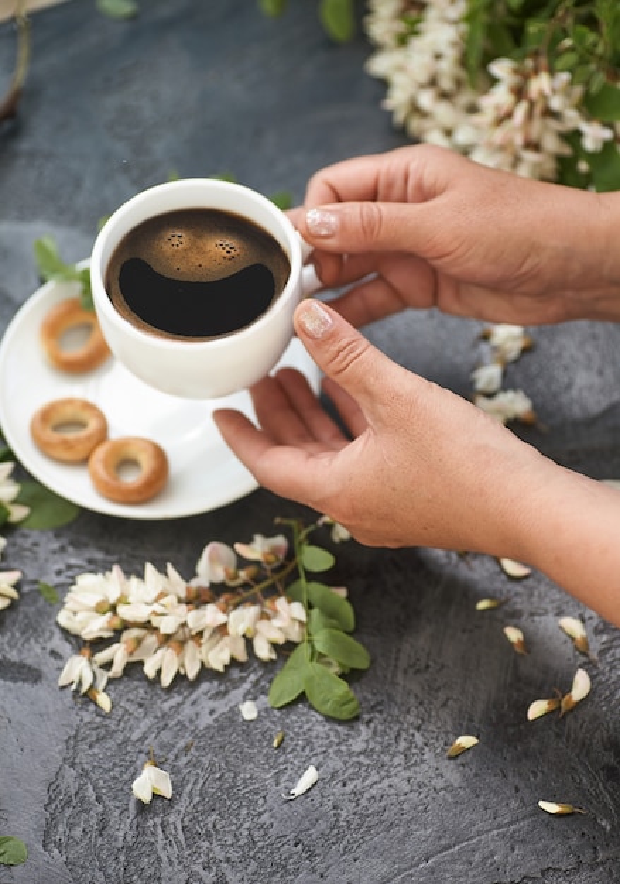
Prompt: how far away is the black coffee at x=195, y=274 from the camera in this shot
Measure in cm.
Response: That's 73.3 cm.

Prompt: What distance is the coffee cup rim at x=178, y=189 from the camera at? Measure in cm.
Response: Roughly 72.9 cm.

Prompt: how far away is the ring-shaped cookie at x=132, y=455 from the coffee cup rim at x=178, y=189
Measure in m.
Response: Close to 0.144 m.

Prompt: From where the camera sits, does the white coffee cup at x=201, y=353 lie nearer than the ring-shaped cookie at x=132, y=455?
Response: Yes.

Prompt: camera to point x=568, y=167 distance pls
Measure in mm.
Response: It's 883 mm away.

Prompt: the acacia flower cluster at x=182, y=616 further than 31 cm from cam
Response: Yes.

